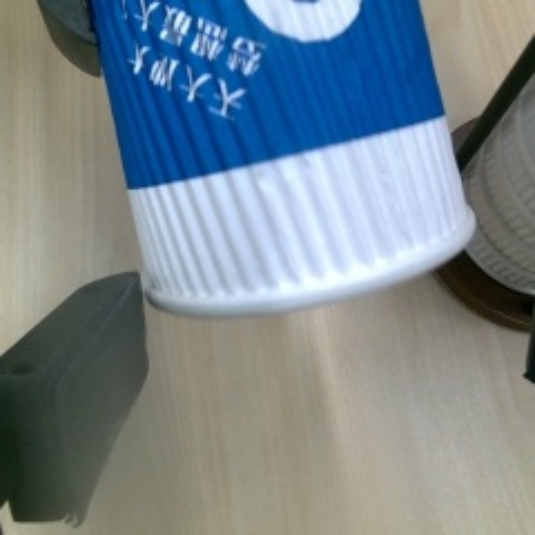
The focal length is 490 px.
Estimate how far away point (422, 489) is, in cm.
19.4
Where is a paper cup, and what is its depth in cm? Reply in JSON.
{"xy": [288, 159], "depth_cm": 7.6}
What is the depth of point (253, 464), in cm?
19.4
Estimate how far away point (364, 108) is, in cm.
7.7
